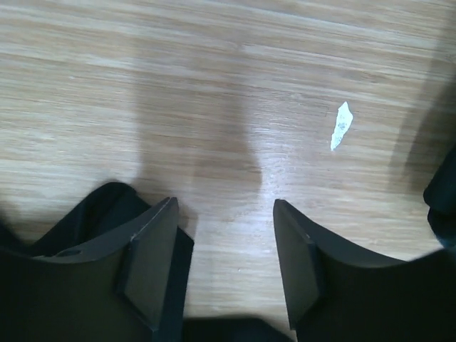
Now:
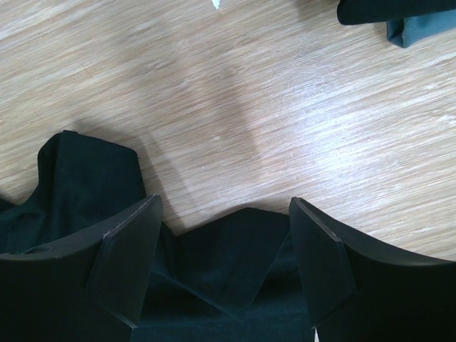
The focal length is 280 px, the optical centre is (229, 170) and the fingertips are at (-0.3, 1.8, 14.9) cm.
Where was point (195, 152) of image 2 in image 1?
[239, 254]
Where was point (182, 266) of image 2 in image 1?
out of view
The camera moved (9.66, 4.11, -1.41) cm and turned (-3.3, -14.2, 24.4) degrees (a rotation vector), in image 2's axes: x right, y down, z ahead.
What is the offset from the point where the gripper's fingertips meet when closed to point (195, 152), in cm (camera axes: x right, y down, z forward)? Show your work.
Match in image 1: (239, 254)
Lens distortion: small
Without the rotation = (239, 254) rotated by (3.3, 14.2, -24.4) degrees = (340, 214)
Parallax in x = 340 - 195 = 145 px
Pixels from centre = 340 - 229 = 111 px
Depth = (focal length * move right - pixels from centre * move ahead) / parallax = (280 * 9.66 - 111 * (-1.41)) / 145 = (2704.8 - (-156.51)) / 145 = 2861.31 / 145 = 19.7 cm
Right of the camera = (x - centre x) * depth / focal length = (195 - 229) * 19.7 / 280 = -2.4 cm
Down from the camera = (y - centre y) * depth / focal length = (152 - 170) * 19.7 / 280 = -1.3 cm
From the fingertips = (right, down, depth) - fingertips = (-2.4, -1.3, 19.7) - (-0.3, 1.8, 14.9) = (-2.1, -3.1, 4.8) cm
Is that point where the fingertips would close? no
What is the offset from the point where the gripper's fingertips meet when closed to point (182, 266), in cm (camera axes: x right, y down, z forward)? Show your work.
Match in image 1: out of view, so can't triangulate
Estimated depth ~ 18.9 cm
Right of the camera = (x - centre x) * depth / focal length = (182 - 229) * 18.9 / 280 = -3.2 cm
Down from the camera = (y - centre y) * depth / focal length = (266 - 170) * 18.9 / 280 = 6.5 cm
From the fingertips = (right, down, depth) - fingertips = (-3.2, 6.5, 18.9) - (-0.3, 1.8, 14.9) = (-2.9, 4.7, 4.0) cm
Is that point where the fingertips would close? no
